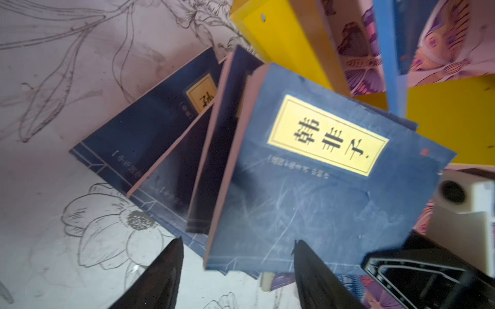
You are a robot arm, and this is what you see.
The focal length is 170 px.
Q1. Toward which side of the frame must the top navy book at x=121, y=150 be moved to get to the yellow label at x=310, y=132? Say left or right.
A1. right

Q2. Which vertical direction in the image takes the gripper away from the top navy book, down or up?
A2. down

